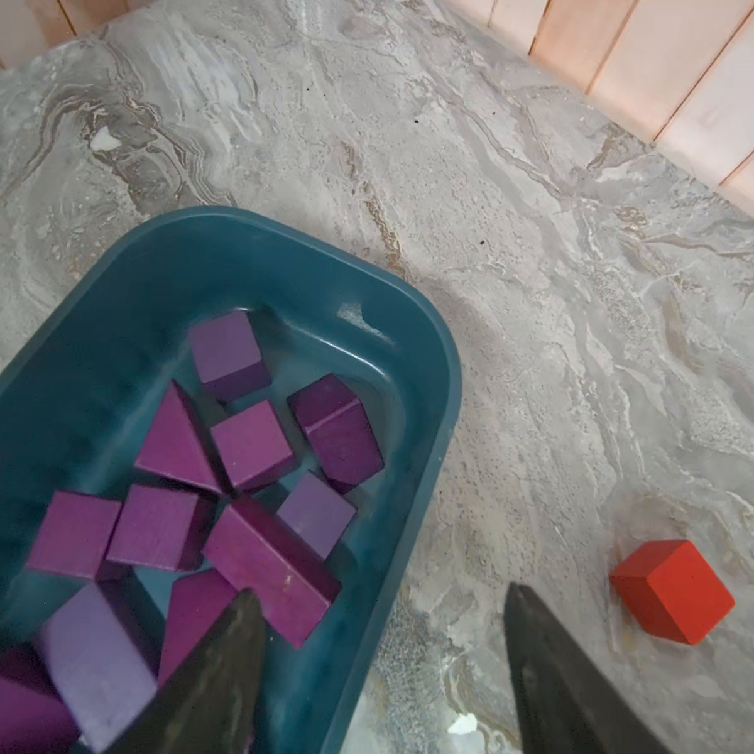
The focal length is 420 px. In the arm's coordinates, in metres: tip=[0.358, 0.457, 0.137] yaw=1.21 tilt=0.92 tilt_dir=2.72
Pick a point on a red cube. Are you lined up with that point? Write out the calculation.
Red cube: at (672, 591)
Spot straight below the gripper: (376, 604)
Gap right in the image ≈ 0.133 m
Gap up in the image ≈ 0.004 m
Image right, in the arm's axes = (cos(yaw), sin(yaw)) = (cos(1.21), sin(1.21)) = (0.353, 0.936)
Image up, in the arm's axes = (-sin(yaw), cos(yaw)) = (-0.936, 0.353)
Move = gap right * image right + gap up * image up = 0.133 * (0.353, 0.936) + 0.004 * (-0.936, 0.353) = (0.043, 0.126) m
Target = tip + move = (0.358, 0.457) + (0.043, 0.126) = (0.401, 0.583) m
Length of the move = sqrt(0.043^2 + 0.126^2) = 0.133 m
Lined up (within 0.02 m)? 0.133 >= 0.02, so no
